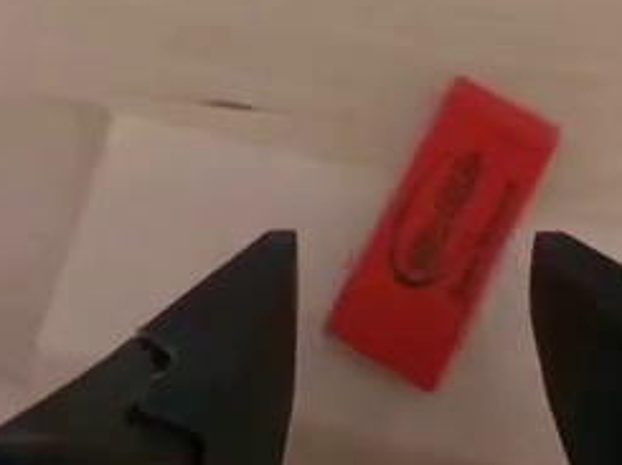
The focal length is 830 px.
Estimate the small red block's real width, not how big it looks in the image. Tell me briefly. -> Around 1.9 centimeters, I'd say.
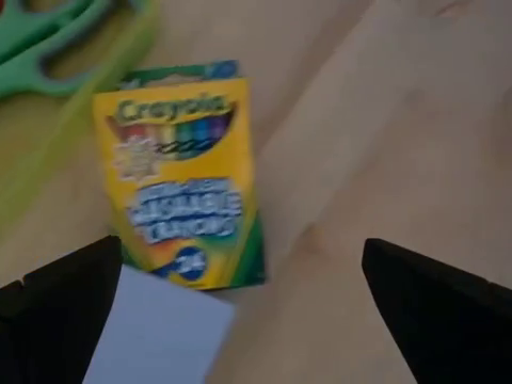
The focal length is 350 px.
Estimate the yellow-green crayon box's real width, not how big it looks in the image. Tell me briefly. -> Around 6.9 centimeters, I'd say.
